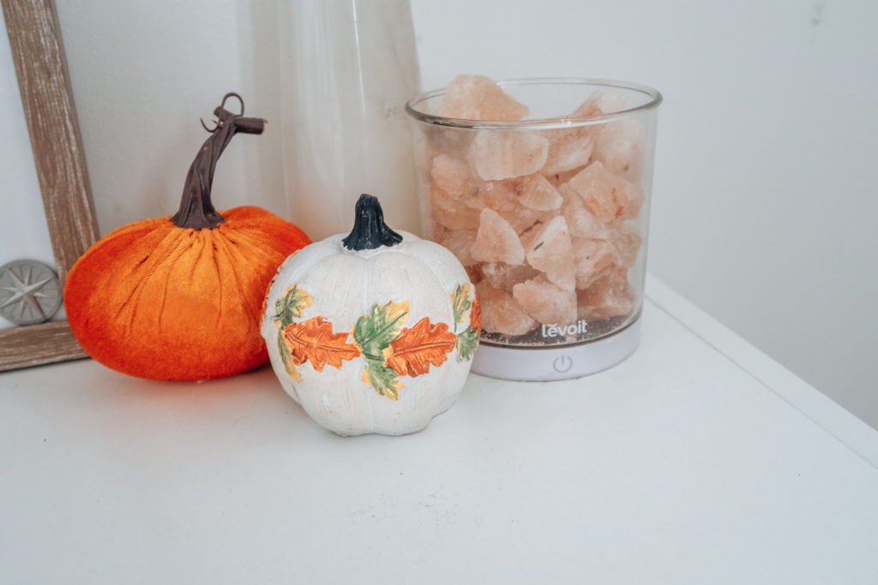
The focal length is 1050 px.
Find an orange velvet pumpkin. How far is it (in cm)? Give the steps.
Location: (183, 281)
Opposite edges: (111, 367), (261, 120)
Apparent span = √((261 − 111)² + (367 − 120)²) = 289 px
True span ≈ 14.6 cm
Depth = focal length × true span / apparent span = 1050 × 14.6 / 289 = 53.0 cm
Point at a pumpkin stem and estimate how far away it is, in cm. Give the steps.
Location: (207, 164)
Opposite edges: (186, 225), (239, 96)
Apparent span = √((239 − 186)² + (225 − 96)²) = 139 px
True span ≈ 7.2 cm
Depth = focal length × true span / apparent span = 1050 × 7.2 / 139 = 54.4 cm
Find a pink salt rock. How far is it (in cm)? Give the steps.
Location: (479, 101)
Opposite edges: (443, 95), (528, 110)
Apparent span = √((528 − 443)² + (110 − 95)²) = 86 px
True span ≈ 4.5 cm
Depth = focal length × true span / apparent span = 1050 × 4.5 / 86 = 54.9 cm
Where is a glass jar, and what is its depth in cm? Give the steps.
Location: (545, 218)
Opposite edges: (529, 79), (563, 376)
Apparent span = √((563 − 529)² + (376 − 79)²) = 299 px
True span ≈ 15.3 cm
Depth = focal length × true span / apparent span = 1050 × 15.3 / 299 = 53.7 cm
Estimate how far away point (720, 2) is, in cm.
70.3
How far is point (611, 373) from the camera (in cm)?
56.6
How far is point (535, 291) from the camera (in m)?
0.53
